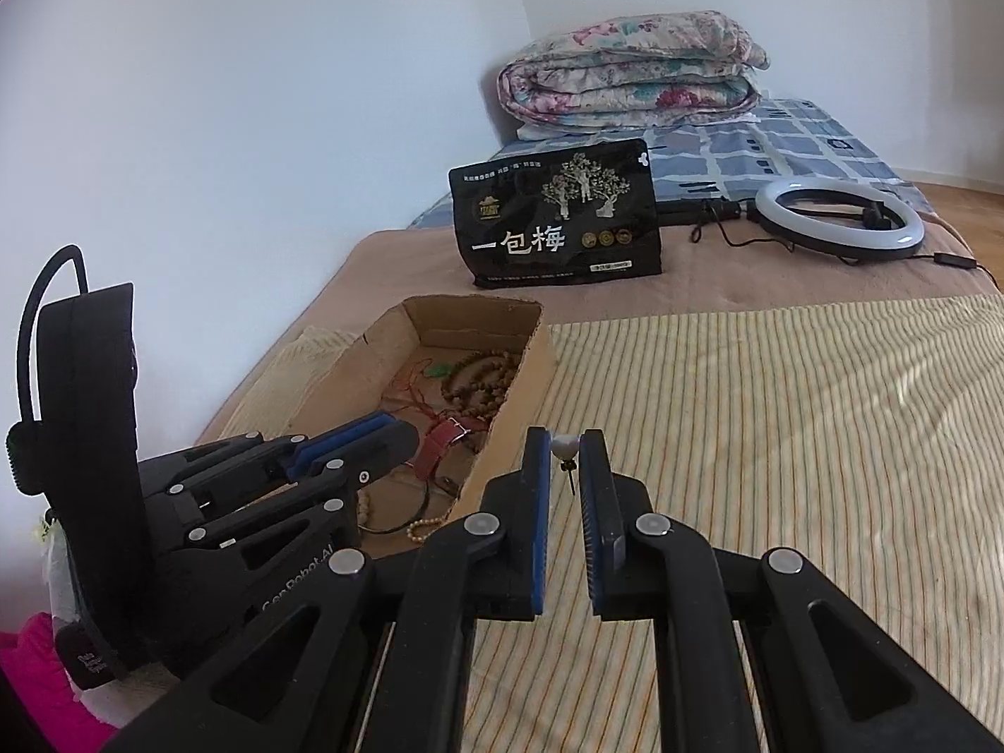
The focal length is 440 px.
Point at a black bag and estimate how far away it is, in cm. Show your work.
Location: (570, 216)
Edges: (547, 151), (563, 284)
Span in the image = sqrt((563 - 547)^2 + (284 - 151)^2) = 134 px
Actual span: about 15.4 cm
Depth = focal length * actual span / span in the image = 440 * 15.4 / 134 = 50.6 cm
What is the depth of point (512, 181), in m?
0.477
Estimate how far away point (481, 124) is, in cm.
111.7
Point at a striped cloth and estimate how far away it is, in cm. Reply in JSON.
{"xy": [907, 442], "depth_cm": 23.8}
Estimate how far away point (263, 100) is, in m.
0.480
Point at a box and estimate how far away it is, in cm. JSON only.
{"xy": [429, 330], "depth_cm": 43.9}
